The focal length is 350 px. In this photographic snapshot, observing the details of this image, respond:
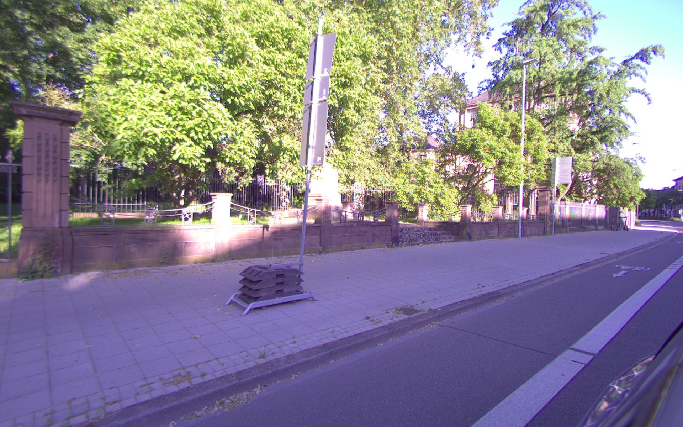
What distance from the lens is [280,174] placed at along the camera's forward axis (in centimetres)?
803

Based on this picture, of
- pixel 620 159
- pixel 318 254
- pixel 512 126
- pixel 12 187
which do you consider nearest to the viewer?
pixel 12 187

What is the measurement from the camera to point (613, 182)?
3671 centimetres

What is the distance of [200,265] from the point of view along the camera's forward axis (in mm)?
7283

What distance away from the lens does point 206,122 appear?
605cm

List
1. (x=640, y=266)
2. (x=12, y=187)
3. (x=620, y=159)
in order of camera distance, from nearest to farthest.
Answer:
1. (x=12, y=187)
2. (x=640, y=266)
3. (x=620, y=159)

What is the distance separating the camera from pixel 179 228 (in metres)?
7.30

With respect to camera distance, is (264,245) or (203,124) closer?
(203,124)

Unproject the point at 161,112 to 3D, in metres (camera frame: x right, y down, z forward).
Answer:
(-2.91, -1.55, 5.87)

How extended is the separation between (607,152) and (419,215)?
20535mm

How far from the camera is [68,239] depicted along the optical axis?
6.05 meters

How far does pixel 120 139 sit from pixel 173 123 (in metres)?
0.84

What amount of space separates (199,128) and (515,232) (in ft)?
55.0

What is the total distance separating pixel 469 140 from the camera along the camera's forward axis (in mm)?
18248

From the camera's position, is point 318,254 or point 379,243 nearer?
point 318,254

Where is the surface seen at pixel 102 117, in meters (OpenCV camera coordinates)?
(-4.02, -1.52, 6.05)

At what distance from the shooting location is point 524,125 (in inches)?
689

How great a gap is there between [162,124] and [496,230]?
49.7 ft

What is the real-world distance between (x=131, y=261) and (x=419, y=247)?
814 cm

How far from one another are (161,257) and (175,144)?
2.47 m

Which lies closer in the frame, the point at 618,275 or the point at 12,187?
the point at 12,187

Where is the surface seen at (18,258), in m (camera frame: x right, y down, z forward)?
(-5.14, 0.77, 5.69)

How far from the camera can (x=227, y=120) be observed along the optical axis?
604cm
